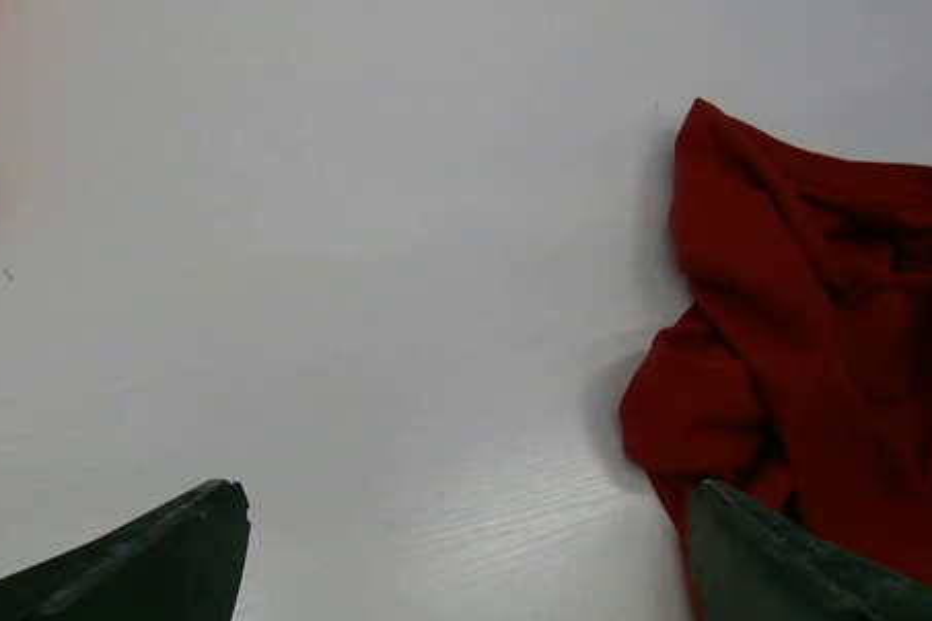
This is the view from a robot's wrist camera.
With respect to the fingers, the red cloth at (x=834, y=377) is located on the right.
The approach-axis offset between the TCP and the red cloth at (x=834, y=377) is 17.8 centimetres.
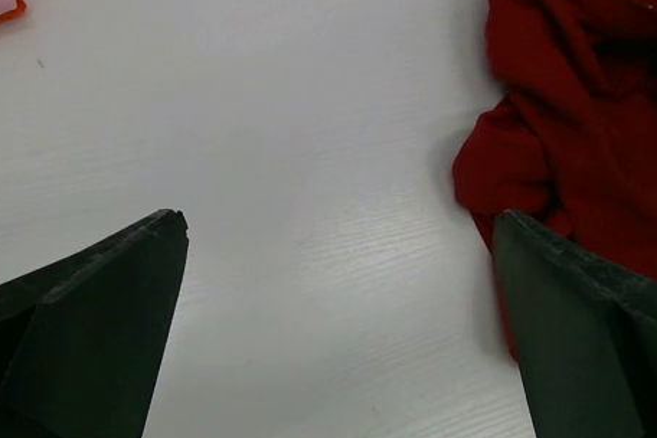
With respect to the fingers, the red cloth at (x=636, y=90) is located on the right.
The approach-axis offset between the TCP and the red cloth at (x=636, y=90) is 23.7 centimetres.
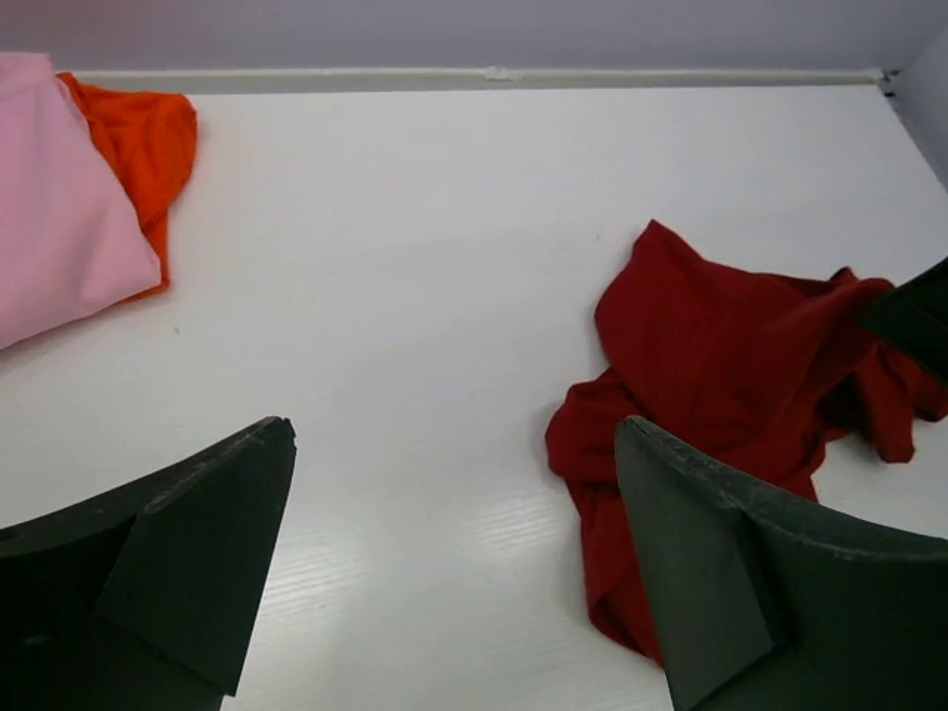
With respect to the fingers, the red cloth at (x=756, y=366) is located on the right.
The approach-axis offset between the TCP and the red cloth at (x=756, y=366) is 18.6 centimetres.
